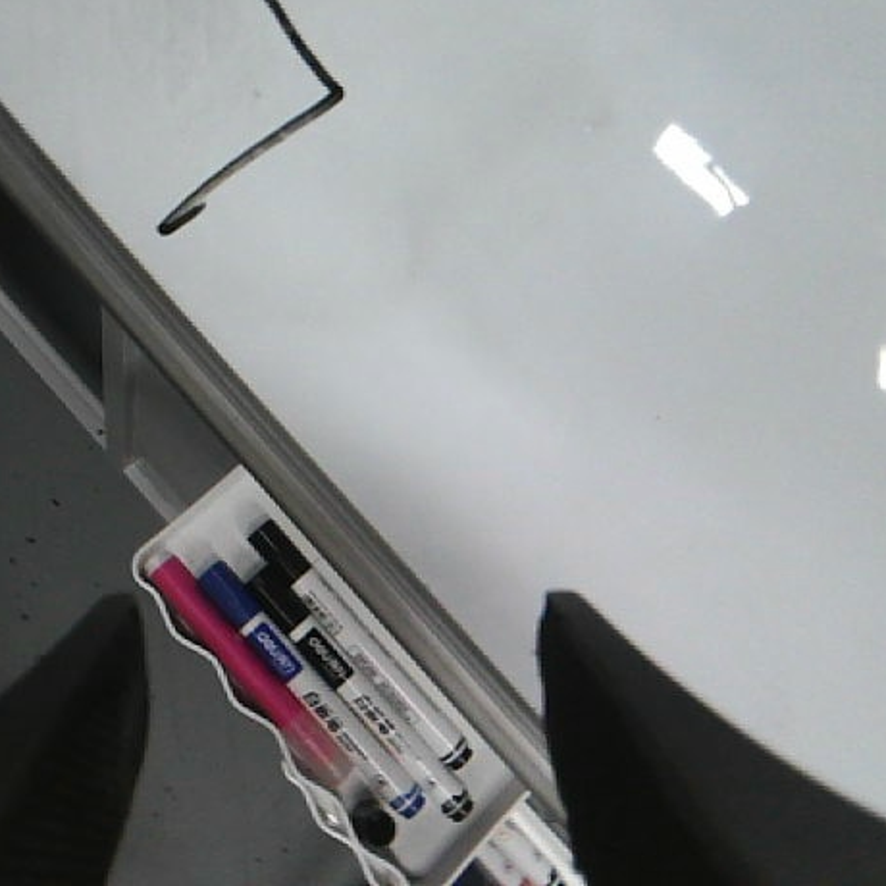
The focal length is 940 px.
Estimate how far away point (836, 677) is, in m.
0.254
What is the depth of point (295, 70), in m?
0.271
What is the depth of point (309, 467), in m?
0.304
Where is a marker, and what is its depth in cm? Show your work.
Position in the image: (390, 781)
Endpoints: (205, 570), (416, 813)
Size in the image = √((416 - 205)² + (813 - 570)²) = 322 px
Real size ≈ 14.4 cm
Distance = focal length · real size / size in the image = 940 · 14.4 / 322 = 42.0 cm
